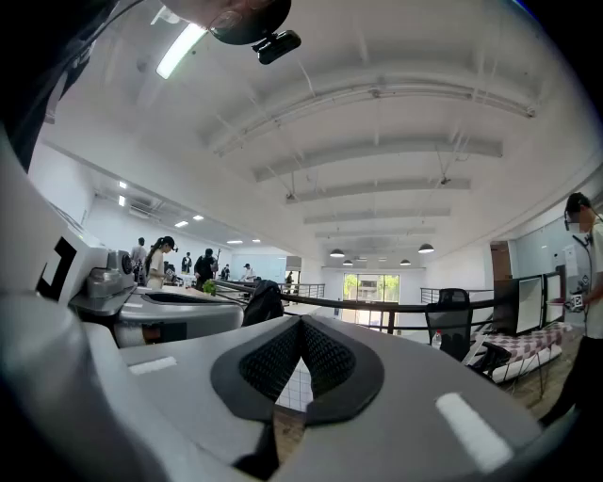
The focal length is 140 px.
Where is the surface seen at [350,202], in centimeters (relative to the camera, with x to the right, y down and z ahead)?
(148.0, -124.4, 411.1)

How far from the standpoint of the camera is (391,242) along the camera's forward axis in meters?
5.40

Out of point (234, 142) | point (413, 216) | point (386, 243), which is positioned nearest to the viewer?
point (234, 142)

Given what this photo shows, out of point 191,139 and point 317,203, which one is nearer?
point 191,139

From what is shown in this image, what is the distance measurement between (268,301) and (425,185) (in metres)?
4.27

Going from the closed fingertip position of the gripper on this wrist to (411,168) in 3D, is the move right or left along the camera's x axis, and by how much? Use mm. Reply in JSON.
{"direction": "right", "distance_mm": 2444}

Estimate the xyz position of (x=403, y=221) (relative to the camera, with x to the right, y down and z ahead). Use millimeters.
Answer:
(3546, -772, 4336)

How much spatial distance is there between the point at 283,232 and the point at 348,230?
2.70m

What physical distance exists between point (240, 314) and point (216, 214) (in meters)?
3.06

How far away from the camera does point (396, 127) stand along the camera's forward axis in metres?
1.73

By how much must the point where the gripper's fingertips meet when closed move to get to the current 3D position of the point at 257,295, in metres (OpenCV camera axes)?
(-0.509, 0.544, 1.449)

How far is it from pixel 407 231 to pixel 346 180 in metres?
3.38

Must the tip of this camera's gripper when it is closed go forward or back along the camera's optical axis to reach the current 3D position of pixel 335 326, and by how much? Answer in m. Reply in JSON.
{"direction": "back", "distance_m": 0.020}

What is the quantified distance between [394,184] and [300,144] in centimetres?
254.8

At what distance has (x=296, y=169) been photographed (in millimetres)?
2889

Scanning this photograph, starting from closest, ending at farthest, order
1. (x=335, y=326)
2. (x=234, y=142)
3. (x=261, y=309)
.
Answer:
(x=335, y=326), (x=261, y=309), (x=234, y=142)

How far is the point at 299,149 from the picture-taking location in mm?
2483

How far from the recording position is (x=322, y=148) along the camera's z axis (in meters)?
2.46

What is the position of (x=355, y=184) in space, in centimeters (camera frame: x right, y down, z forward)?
(142.0, -156.6, 349.8)

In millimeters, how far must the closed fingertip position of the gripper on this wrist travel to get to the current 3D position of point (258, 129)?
2613

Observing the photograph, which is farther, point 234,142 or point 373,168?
point 373,168

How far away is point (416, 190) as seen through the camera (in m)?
3.03

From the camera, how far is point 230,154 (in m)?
2.50

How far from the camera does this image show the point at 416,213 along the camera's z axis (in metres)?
3.80

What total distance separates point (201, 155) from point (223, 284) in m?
2.45

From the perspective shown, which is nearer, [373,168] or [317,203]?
[373,168]

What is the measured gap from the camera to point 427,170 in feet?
7.94
